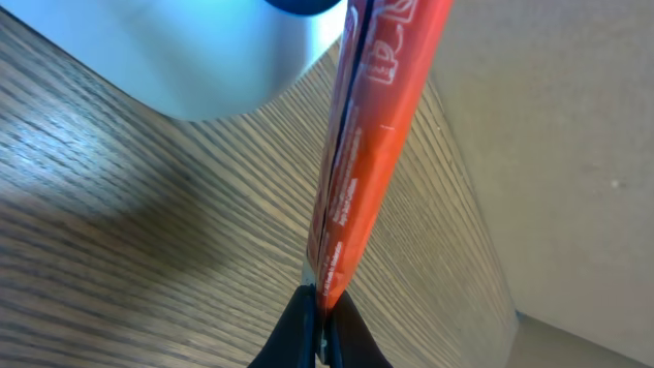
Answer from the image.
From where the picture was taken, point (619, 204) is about 25.6cm away.
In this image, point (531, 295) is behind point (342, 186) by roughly 42.4cm.
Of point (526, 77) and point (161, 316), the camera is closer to point (161, 316).
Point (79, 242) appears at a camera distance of 10.4cm.
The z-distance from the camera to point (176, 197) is 12.3cm.
